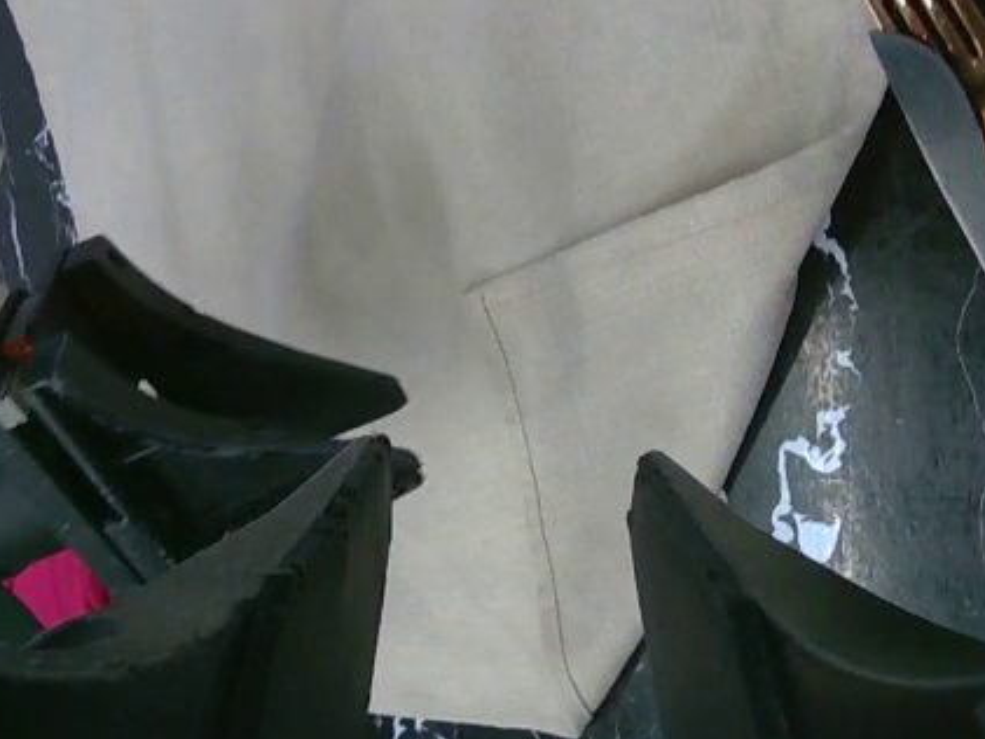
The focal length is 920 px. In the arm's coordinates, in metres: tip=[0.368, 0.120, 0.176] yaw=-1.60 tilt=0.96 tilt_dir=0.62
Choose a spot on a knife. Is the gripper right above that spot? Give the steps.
Knife: at (932, 99)
Where the gripper would land: (862, 342)
Gap right in the image ≈ 0.018 m
Gap up in the image ≈ 0.069 m
Image right, in the arm's axes = (cos(yaw), sin(yaw)) = (cos(-1.60), sin(-1.60)) = (-0.029, -1.000)
Image up, in the arm's axes = (-sin(yaw), cos(yaw)) = (1.000, -0.029)
Move = gap right * image right + gap up * image up = 0.018 * (-0.029, -1.000) + 0.069 * (1.000, -0.029) = (0.068, -0.020) m
New position = tip + move = (0.368, 0.120) + (0.068, -0.020) = (0.436, 0.100) m
Length of the move = sqrt(0.068^2 + (-0.020)^2) = 0.071 m
Lined up (within 0.02 m)? 0.071 >= 0.02, so no
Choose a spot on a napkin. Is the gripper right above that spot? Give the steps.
Napkin: at (464, 78)
Where the gripper would land: (862, 342)
Gap right in the image ≈ -0.154 m
Gap up in the image ≈ 0.088 m
Image right, in the arm's axes = (cos(yaw), sin(yaw)) = (cos(-1.60), sin(-1.60)) = (-0.029, -1.000)
Image up, in the arm's axes = (-sin(yaw), cos(yaw)) = (1.000, -0.029)
Move = gap right * image right + gap up * image up = -0.154 * (-0.029, -1.000) + 0.088 * (1.000, -0.029) = (0.092, 0.151) m
New position = tip + move = (0.368, 0.120) + (0.092, 0.151) = (0.460, 0.271) m
Length of the move = sqrt(0.092^2 + 0.151^2) = 0.177 m
Lined up (within 0.02 m)? 0.177 >= 0.02, so no
